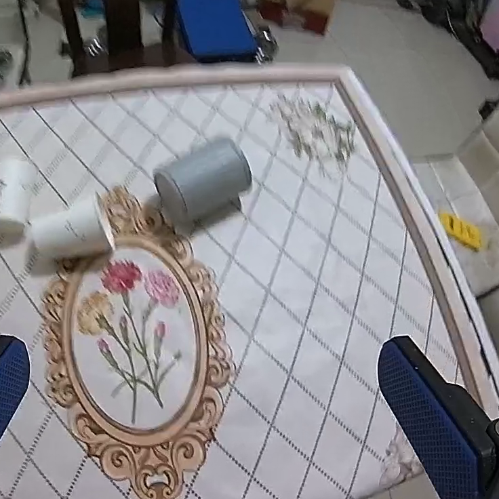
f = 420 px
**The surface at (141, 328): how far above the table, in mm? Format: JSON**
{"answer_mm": 0}

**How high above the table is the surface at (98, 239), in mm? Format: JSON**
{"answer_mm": 47}

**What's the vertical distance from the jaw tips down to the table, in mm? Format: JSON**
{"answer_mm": 332}

